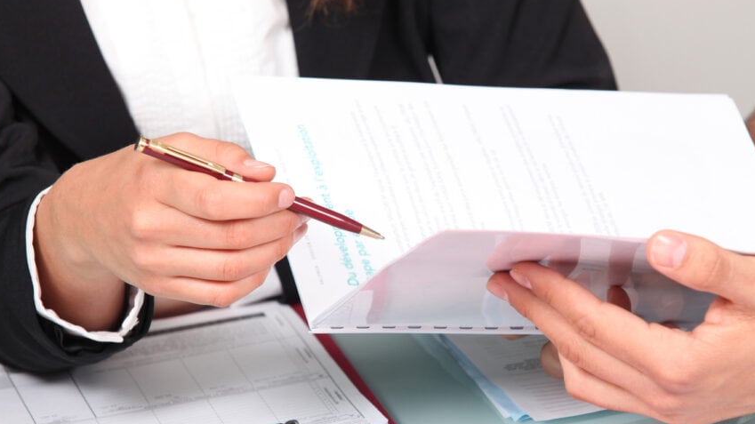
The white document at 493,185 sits 92.4 cm from the camera.
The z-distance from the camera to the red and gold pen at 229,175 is 81.4 cm.
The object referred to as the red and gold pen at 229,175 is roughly 12.5 cm long.
